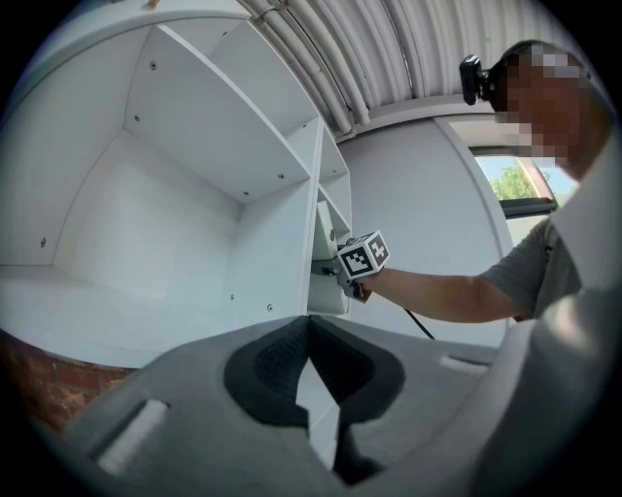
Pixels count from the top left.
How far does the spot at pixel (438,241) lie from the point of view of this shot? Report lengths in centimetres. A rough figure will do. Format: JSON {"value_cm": 62}
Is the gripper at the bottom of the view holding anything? No, there doesn't appear to be anything held between its dark fingertips.
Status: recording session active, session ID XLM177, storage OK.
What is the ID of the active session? XLM177
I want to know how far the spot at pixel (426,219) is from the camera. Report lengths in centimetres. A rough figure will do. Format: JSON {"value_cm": 68}
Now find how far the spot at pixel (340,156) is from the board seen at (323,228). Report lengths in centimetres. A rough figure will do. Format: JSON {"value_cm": 40}
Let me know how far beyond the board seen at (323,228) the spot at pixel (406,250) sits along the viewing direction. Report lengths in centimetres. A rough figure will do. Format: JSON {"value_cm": 36}
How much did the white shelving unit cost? Can't tell from the photo.
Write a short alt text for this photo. A fisheye view from a gripper shows a person with a head-mounted camera reaching toward a white shelving unit.
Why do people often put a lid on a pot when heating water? A lid traps heat and steam, so the water boils sooner.
